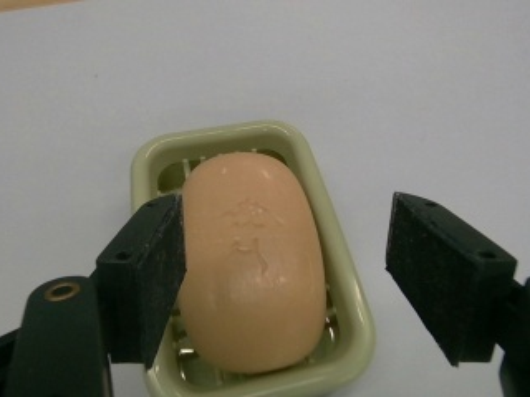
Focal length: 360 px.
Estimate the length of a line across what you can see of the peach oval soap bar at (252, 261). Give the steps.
Physical size ≈ 8.6 cm
Edges: (252, 154), (252, 373)
Size in the image = 373 − 154 = 219 px
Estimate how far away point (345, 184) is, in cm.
20.1
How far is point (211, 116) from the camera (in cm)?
22.4
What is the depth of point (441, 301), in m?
0.08
